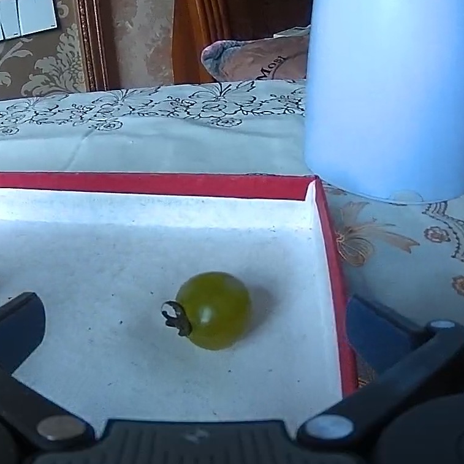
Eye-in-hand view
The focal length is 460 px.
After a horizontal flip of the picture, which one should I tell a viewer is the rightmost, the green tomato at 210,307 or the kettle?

the green tomato

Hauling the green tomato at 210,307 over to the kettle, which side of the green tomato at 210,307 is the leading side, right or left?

right

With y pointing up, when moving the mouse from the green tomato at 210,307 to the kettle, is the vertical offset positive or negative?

positive

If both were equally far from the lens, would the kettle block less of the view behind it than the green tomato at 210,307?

no

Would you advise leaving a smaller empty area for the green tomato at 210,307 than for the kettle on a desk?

yes

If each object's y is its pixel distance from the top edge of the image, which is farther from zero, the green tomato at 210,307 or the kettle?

the green tomato

